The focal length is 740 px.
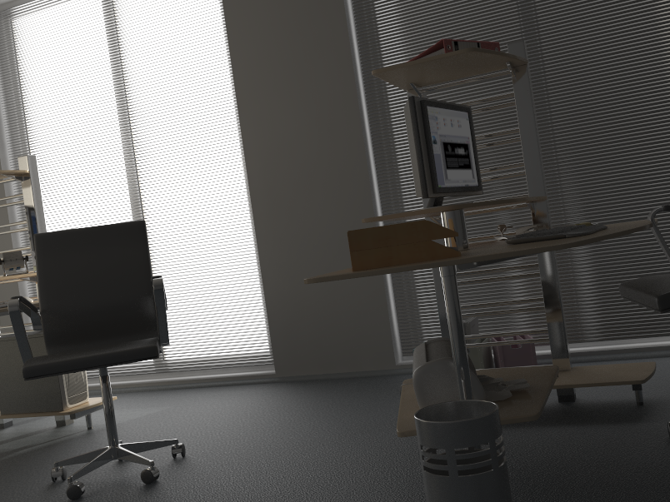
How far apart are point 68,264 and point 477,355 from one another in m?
2.05

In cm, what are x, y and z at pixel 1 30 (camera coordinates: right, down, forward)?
(-250, -165, 550)

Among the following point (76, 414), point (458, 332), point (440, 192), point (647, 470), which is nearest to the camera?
point (458, 332)

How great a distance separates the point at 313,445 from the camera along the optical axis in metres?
3.06

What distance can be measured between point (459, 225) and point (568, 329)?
185 cm

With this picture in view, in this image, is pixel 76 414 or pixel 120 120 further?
pixel 120 120

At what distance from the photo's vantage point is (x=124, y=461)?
324 cm

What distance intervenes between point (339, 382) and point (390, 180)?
123 cm

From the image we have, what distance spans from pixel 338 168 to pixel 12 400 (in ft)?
7.38

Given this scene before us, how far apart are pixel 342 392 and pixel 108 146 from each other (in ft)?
8.01

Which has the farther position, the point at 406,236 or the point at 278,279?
the point at 278,279

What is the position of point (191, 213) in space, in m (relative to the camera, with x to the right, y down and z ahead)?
(-0.95, -0.25, 4.89)

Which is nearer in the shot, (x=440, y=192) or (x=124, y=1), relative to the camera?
(x=440, y=192)

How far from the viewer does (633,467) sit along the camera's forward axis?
230 cm

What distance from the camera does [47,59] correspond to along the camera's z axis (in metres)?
5.42

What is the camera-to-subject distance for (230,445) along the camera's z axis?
325 centimetres

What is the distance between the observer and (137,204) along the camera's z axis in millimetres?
5170

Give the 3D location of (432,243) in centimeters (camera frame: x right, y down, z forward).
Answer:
(27, -2, 208)

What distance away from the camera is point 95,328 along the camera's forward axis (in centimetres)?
321

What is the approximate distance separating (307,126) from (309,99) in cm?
17

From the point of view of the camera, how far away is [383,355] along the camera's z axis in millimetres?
4388

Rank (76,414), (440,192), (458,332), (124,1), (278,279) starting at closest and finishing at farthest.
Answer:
1. (458,332)
2. (440,192)
3. (76,414)
4. (278,279)
5. (124,1)

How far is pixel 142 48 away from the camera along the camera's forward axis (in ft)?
16.4
